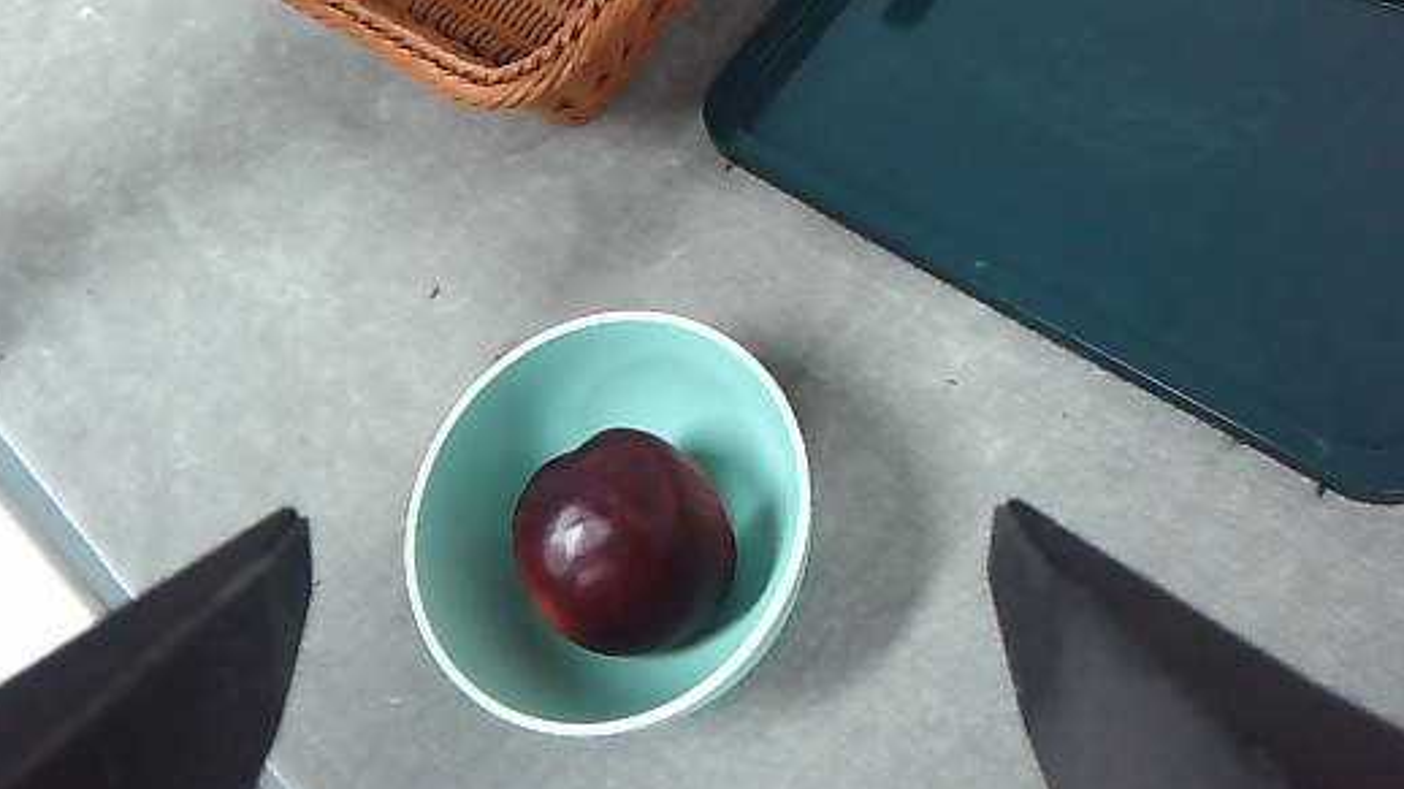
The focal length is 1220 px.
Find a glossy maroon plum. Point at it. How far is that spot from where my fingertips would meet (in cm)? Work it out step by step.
Where the fingertips would meet: pixel (659, 544), depth: about 12.3 cm
Glossy maroon plum: pixel (624, 540), depth: about 31.2 cm
Forward = object depth - fingertip depth = 31.2 - 12.3 = 18.9 cm
Right of the fingertips: about -0.7 cm
Down from the fingertips: about 4.4 cm
Distance = sqrt(forward^2 + right^2 + down^2) = sqrt(18.9^2 + (-0.7)^2 + 4.4^2) = 19.4 cm
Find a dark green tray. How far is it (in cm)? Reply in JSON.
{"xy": [1145, 161], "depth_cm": 39.4}
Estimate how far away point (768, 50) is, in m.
0.467
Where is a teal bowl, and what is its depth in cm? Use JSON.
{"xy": [716, 397], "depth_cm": 36.7}
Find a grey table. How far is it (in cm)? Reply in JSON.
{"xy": [172, 229], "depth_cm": 53.3}
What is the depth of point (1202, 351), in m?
0.358
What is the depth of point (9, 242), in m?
0.563
